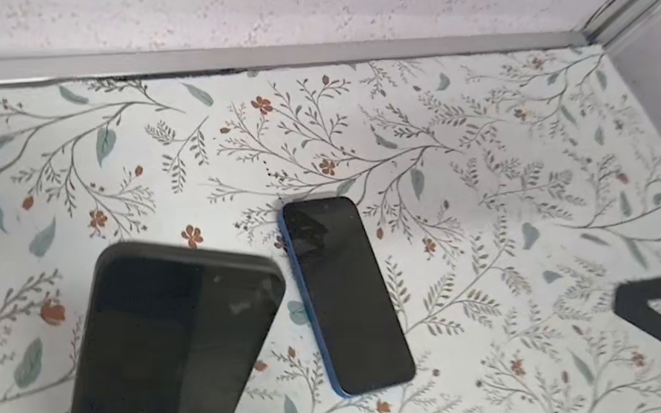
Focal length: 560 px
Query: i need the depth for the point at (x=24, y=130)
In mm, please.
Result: 378 mm
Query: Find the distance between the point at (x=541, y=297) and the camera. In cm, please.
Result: 55.3 cm
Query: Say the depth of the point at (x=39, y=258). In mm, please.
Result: 339 mm
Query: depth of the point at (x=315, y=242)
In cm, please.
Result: 44.6 cm
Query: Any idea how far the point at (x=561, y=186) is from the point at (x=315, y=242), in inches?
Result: 12.2 in
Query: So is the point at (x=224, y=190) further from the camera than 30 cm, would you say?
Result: yes
